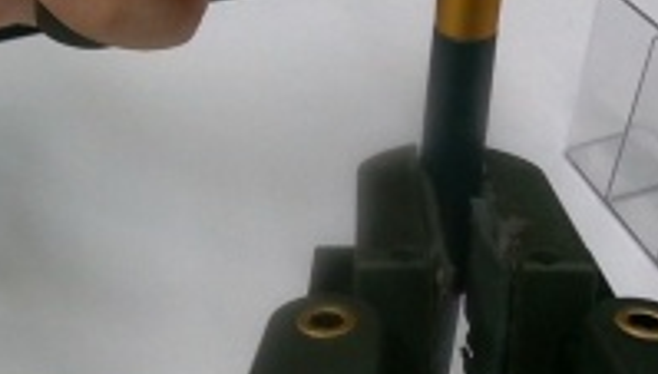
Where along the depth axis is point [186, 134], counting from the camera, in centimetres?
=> ~40.4 cm
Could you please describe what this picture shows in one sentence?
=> A dark gripper holds an upright dark rod with a gold-coloured upper part over a white surface, with a clear box at the right and a partly visible skin-toned object at the top left.
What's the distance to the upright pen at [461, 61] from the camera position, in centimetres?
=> ~8.5 cm
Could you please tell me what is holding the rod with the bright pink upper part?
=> The rod's upper part is gold-coloured, not pink, and the gripper's dark jaws are holding it.
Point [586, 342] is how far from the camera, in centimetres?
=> ~6.8 cm
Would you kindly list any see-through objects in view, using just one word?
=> Box
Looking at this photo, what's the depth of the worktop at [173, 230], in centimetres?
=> ~35.2 cm
